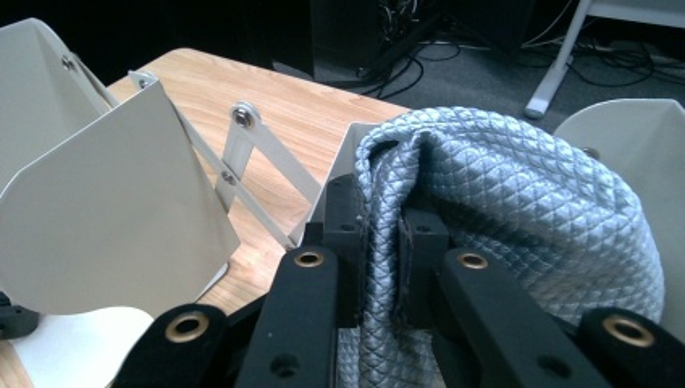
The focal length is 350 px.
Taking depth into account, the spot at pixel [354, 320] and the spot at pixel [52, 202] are 13.3 cm apart.
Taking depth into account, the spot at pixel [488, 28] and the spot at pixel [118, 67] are 135.7 cm apart.
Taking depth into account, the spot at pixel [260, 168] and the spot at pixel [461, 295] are 29.8 cm apart.
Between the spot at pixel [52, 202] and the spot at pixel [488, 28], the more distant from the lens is the spot at pixel [488, 28].
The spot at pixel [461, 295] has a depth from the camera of 6.3 cm.
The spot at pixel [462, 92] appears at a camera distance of 145.0 cm.
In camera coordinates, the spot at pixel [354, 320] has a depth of 8.3 cm.
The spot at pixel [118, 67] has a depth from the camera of 103.7 cm.
